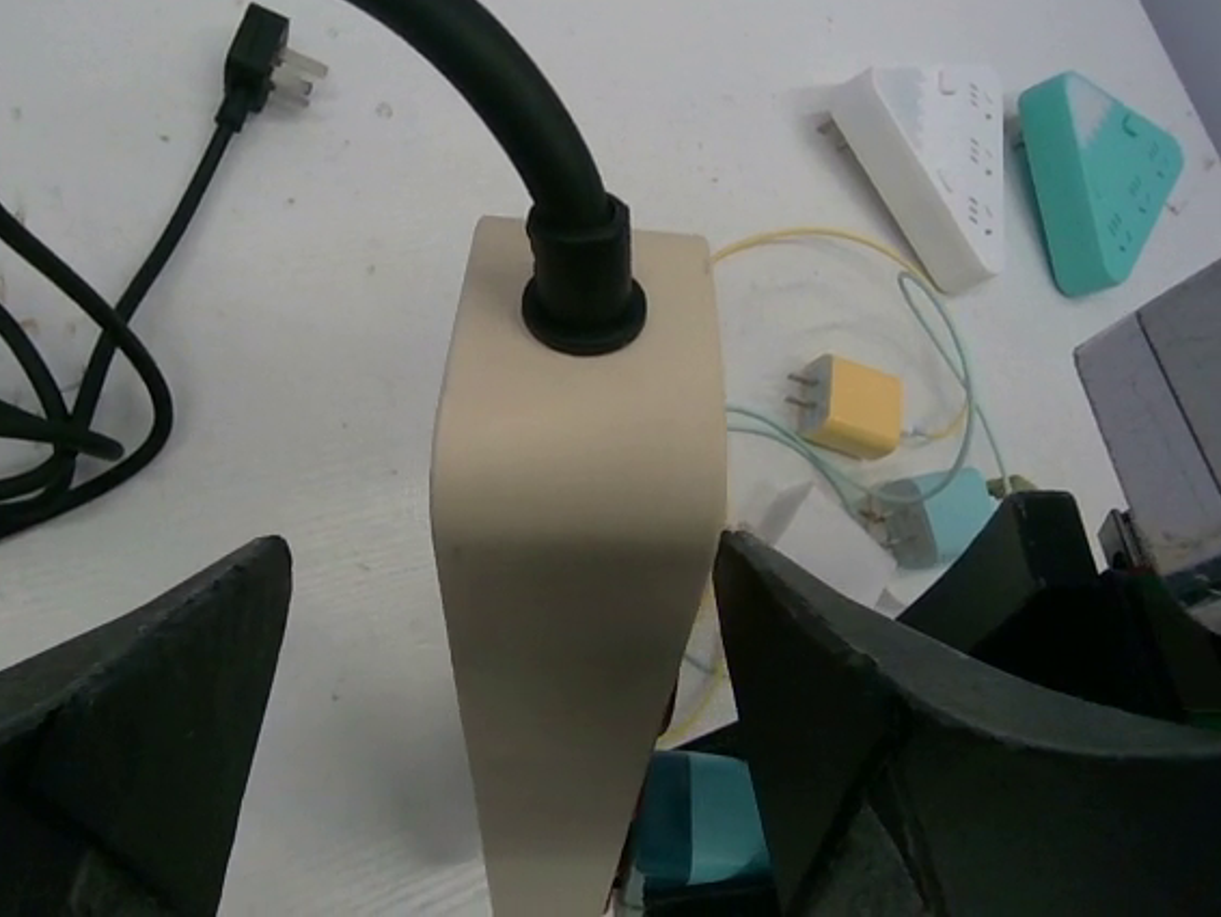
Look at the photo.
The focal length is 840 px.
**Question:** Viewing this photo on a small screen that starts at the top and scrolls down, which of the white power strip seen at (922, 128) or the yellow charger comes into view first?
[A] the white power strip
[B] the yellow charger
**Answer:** A

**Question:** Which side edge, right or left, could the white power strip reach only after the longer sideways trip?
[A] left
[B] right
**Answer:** A

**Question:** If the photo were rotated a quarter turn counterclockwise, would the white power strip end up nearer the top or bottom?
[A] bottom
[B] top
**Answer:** B

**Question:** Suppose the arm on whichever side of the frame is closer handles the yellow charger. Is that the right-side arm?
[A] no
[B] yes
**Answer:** B

